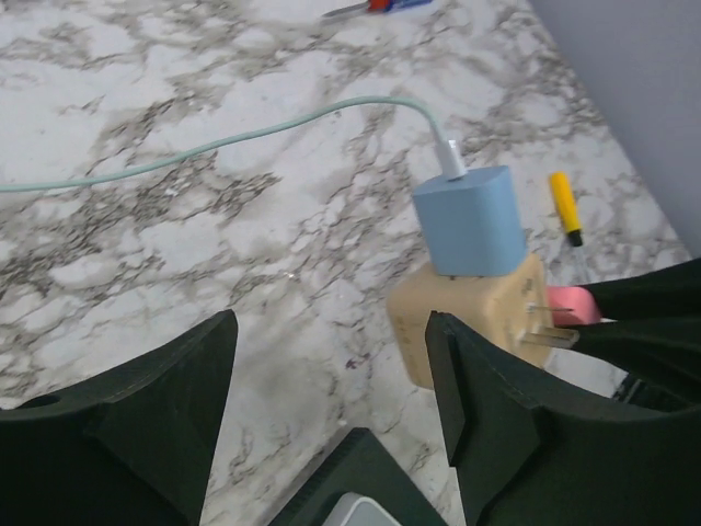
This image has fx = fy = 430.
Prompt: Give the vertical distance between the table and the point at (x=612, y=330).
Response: 0.194 m

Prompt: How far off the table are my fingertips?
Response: 0.189 m

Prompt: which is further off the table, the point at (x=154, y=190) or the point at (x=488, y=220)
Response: The point at (x=488, y=220)

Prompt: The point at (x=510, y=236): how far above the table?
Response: 0.203 m

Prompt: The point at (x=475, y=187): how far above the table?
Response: 0.208 m

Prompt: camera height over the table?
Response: 0.324 m

